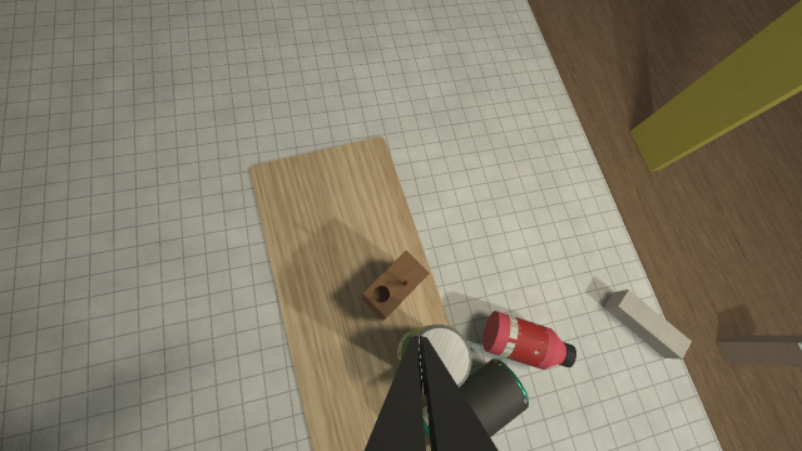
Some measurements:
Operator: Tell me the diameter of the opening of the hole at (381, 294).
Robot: 2.0 cm
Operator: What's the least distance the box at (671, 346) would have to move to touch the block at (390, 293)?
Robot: 27.6 cm
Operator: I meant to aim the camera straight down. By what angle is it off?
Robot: 19 deg
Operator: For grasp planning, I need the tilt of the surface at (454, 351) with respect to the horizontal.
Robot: 0 deg
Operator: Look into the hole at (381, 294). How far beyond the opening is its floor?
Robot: 2.2 cm
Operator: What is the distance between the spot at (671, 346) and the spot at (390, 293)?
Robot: 39.6 cm
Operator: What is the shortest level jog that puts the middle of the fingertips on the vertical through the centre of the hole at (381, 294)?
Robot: 5.0 cm
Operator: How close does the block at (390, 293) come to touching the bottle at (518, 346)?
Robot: 10.5 cm
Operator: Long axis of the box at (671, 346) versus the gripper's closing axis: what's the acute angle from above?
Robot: 40 deg
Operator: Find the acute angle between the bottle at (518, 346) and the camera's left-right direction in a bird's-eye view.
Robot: 17 deg
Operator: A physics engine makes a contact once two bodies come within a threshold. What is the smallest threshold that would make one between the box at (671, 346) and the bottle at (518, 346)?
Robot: 9.1 cm
